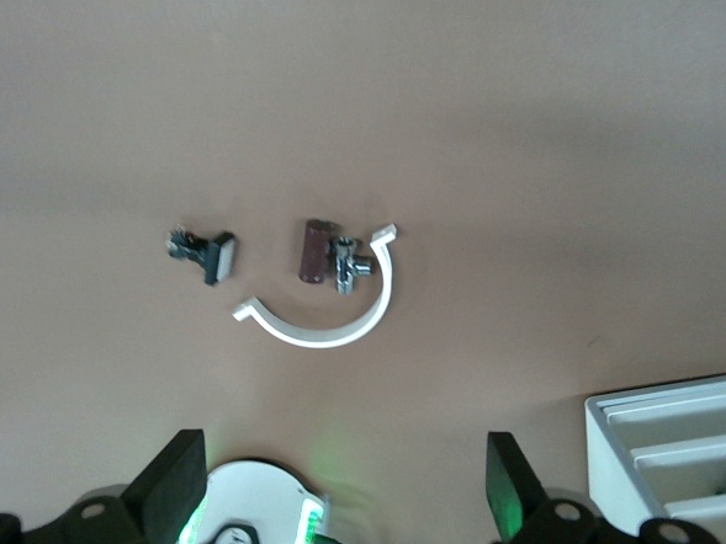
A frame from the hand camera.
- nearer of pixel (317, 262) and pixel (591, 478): pixel (317, 262)
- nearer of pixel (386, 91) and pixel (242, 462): pixel (386, 91)
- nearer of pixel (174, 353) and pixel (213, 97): pixel (213, 97)
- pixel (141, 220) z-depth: 50.0 cm
